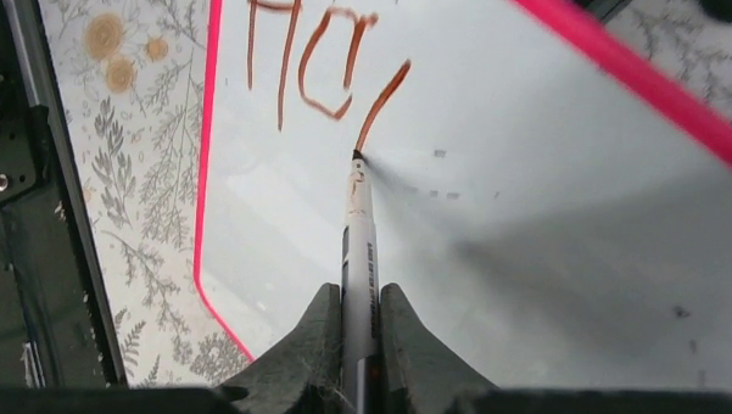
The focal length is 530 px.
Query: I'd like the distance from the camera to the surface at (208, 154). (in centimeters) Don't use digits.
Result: Twenty-six centimetres.
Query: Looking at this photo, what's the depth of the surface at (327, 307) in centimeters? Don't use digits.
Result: Twelve centimetres.
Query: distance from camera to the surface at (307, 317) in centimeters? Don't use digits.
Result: Eleven centimetres.
